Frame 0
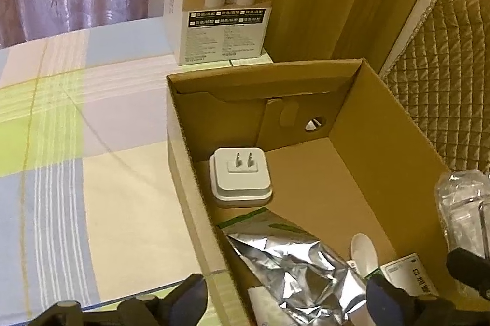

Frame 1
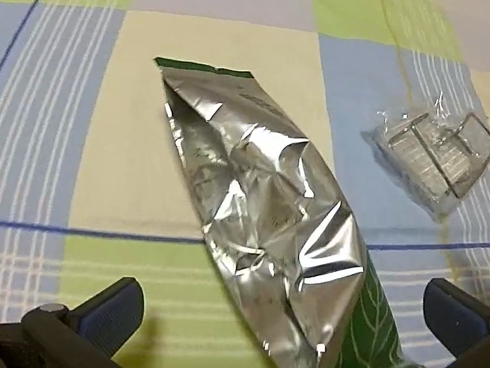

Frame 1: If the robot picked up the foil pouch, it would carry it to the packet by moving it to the right in the frame.
